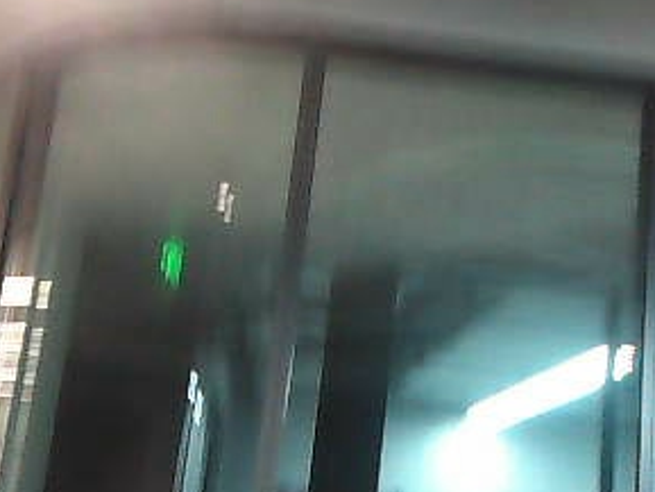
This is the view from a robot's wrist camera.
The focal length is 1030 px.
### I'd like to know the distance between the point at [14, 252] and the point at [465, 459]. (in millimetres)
About 1370 mm.

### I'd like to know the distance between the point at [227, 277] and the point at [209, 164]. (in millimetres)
About 313 mm.

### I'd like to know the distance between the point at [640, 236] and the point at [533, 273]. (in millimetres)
About 297 mm.

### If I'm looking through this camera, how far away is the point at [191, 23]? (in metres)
Roughly 2.575 m.

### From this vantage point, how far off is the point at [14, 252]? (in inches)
Around 114.8 in.

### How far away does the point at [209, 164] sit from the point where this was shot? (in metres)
Close to 2.825 m.

